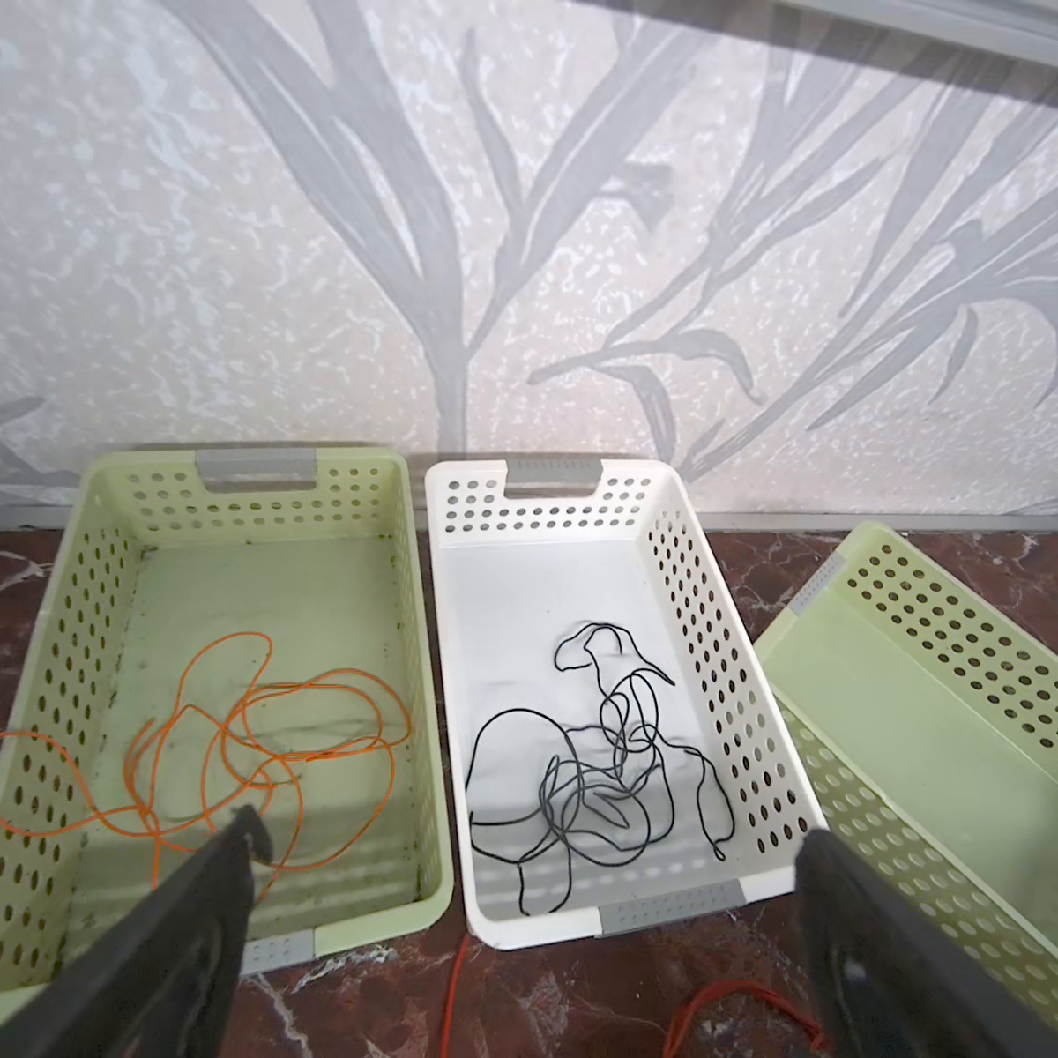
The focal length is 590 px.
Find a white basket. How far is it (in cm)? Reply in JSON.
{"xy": [564, 541], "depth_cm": 52.9}
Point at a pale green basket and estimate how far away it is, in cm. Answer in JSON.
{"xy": [1029, 813], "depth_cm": 45.7}
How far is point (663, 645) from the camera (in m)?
0.484
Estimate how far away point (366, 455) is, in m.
0.443
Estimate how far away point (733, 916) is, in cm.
38.1
